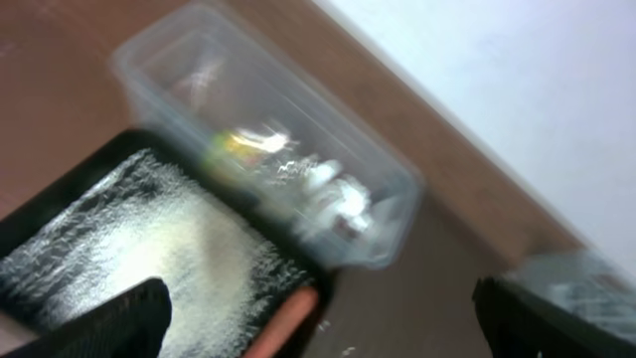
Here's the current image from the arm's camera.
* **finger-to-black tray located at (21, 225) gap (centimeters):** 29.6
